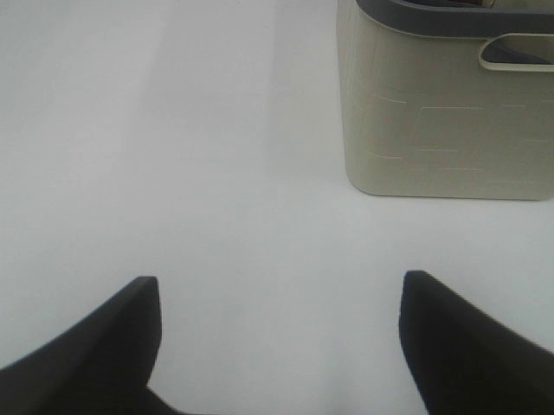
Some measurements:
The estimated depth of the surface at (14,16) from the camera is 638 mm.
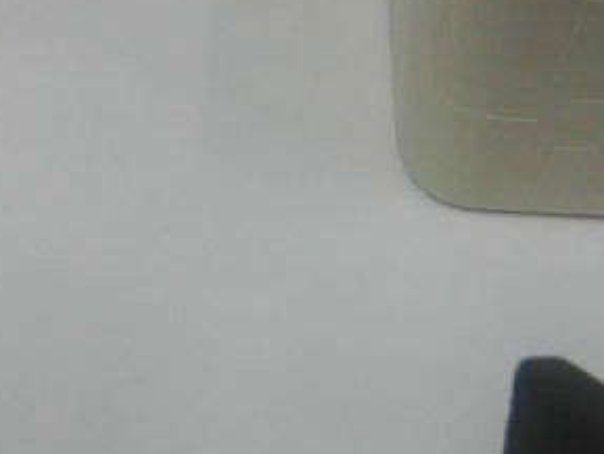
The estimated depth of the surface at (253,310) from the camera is 420 mm.
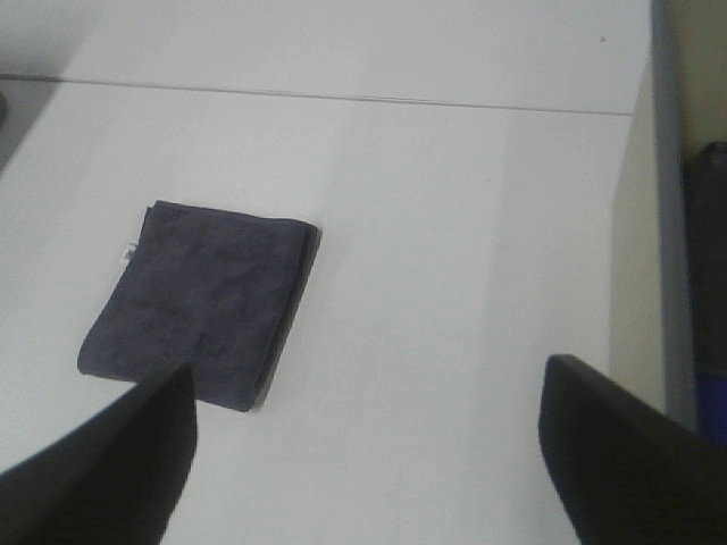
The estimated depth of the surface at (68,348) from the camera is 469 mm.
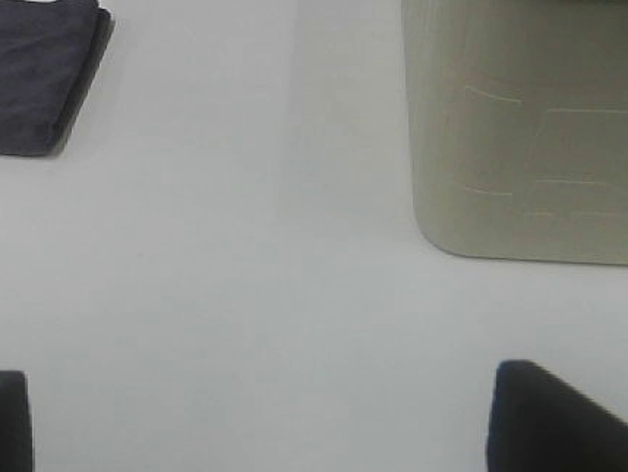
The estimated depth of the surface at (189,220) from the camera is 463 mm.
